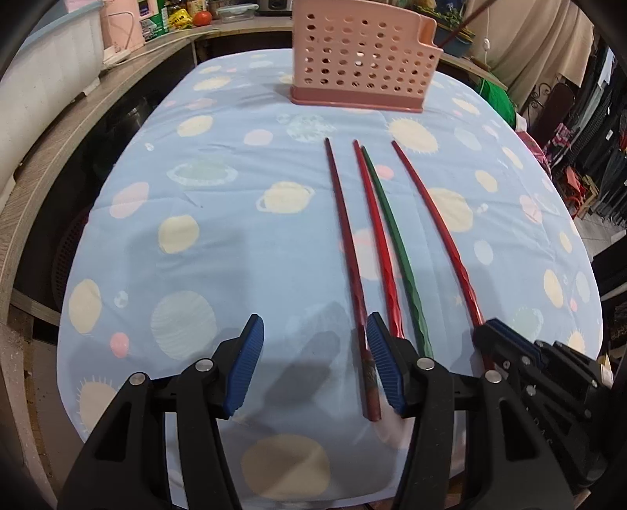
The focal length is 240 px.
**Out of pixel (221, 410) and the pink perforated holder at (363, 59), which is closer in? Not visible? Then just say unknown.**
pixel (221, 410)

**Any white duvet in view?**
No

**depth of pixel (276, 286)
Answer in inches. Digits only.**
6.0

**How far back from the lens is pixel (347, 352)? Answer in inches. Digits only.**
5.4

